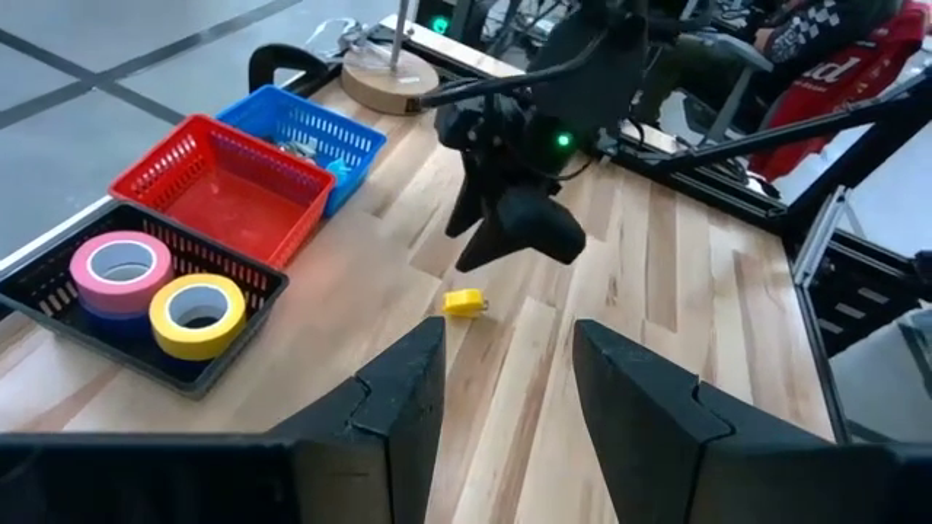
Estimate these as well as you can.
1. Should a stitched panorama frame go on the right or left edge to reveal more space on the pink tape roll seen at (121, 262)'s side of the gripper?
left
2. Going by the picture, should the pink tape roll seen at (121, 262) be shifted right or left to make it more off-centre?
left
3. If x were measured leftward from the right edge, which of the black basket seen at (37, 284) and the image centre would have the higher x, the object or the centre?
the object
